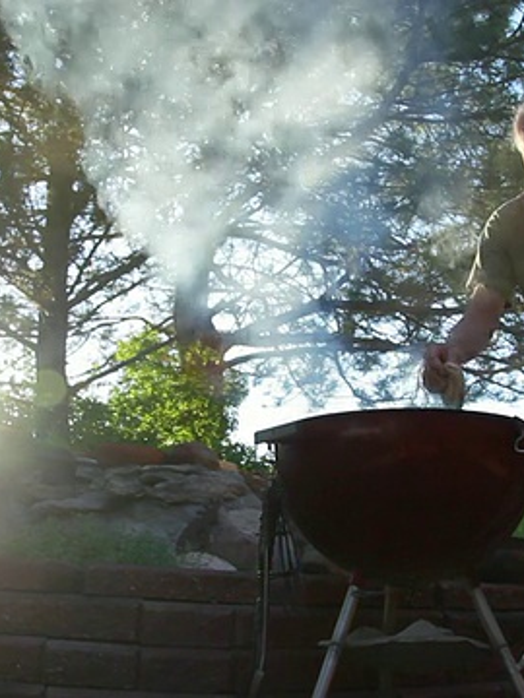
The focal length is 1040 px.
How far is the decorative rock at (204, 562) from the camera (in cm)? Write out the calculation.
Endpoints: (178, 562), (235, 566)
Real size ≈ 22.2 cm
Apparent size = √((235 − 178)² + (566 − 562)²) = 57 px
Distance from the camera = focal length × real size ÷ apparent size = 1040 × 22.2 ÷ 57 = 405.1 cm
